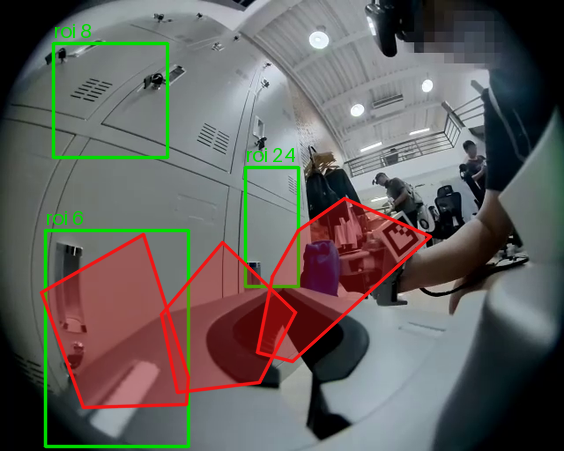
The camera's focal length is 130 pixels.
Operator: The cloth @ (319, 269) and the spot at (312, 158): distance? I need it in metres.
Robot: 1.340 metres
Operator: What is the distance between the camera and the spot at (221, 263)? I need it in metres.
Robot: 0.206 metres
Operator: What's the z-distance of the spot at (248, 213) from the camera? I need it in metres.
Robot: 0.274 metres
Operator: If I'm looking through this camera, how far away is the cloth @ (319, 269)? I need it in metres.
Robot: 0.203 metres
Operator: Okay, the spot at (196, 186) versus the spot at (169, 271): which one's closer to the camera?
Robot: the spot at (169, 271)
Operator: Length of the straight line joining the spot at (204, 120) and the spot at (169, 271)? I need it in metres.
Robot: 0.301 metres
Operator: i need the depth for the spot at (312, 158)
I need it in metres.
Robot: 1.278 metres
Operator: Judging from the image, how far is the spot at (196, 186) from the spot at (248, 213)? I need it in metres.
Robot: 0.114 metres
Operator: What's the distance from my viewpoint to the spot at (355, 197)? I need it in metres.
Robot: 1.261 metres
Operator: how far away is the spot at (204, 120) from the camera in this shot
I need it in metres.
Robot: 0.220 metres
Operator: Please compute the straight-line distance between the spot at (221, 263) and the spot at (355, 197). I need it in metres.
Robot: 1.401 metres
